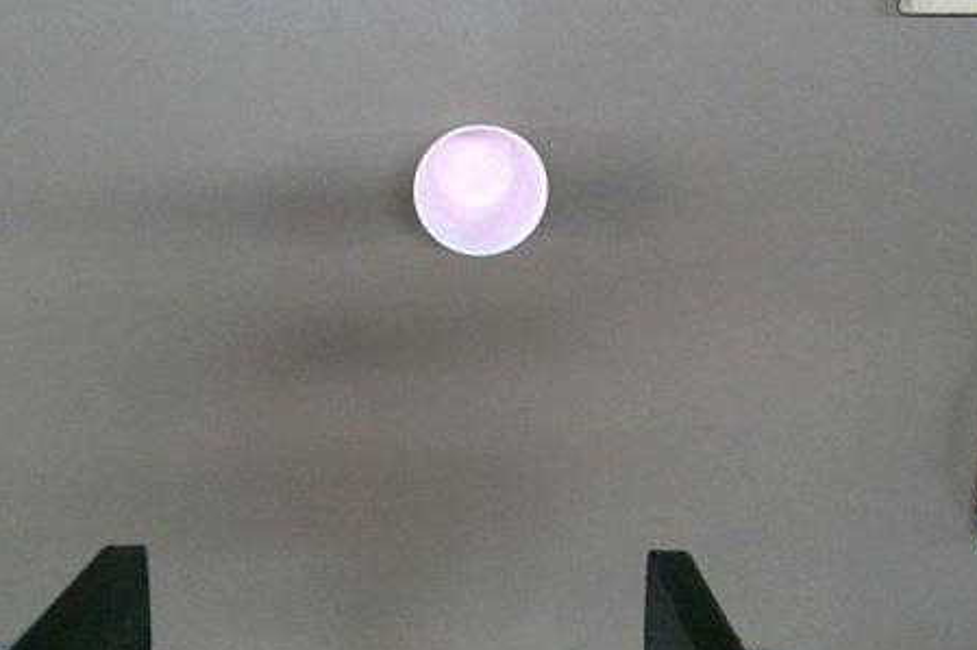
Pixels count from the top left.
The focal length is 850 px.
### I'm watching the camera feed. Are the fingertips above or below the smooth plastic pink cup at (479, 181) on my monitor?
The fingertips appear below the smooth plastic pink cup at (479, 181) in the picture.

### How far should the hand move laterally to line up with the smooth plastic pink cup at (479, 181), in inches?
To line the gripper up with the smooth plastic pink cup at (479, 181), it needs to move 1.0 inches right.

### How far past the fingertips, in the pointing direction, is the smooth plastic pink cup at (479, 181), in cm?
Ignoring sideways offset, the smooth plastic pink cup at (479, 181) is ahead of the fingertips along the gripper's axis by 40.4 centimetres.

